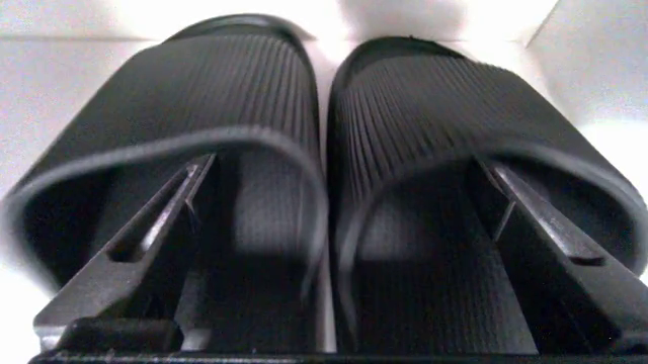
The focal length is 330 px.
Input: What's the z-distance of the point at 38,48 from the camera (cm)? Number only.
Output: 19.6
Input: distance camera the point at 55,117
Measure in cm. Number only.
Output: 17.6
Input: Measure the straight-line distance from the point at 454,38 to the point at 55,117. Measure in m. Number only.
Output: 0.235
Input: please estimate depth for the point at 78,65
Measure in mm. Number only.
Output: 191
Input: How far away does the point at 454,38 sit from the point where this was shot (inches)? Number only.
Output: 8.1
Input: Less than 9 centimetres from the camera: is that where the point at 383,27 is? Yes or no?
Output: No
